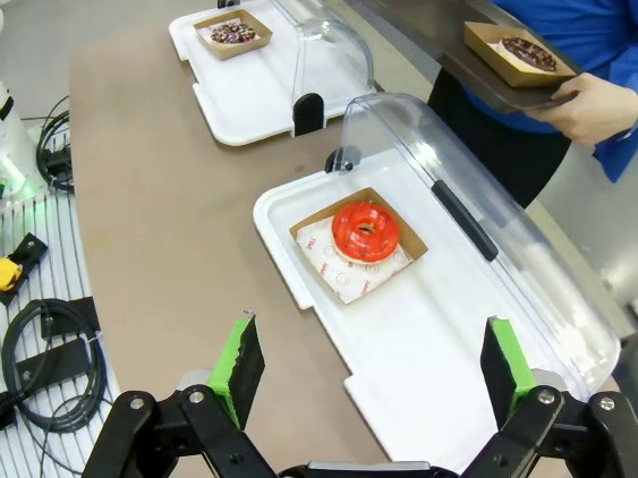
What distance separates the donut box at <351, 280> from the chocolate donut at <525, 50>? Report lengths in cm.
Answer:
38.7 cm
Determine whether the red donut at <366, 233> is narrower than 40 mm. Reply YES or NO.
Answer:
NO
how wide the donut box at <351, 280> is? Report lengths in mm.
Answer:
136 mm
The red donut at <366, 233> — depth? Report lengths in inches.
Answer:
21.2 in
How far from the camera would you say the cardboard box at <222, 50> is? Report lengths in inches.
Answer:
29.3 in
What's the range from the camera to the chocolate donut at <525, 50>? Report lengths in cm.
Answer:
49.4 cm
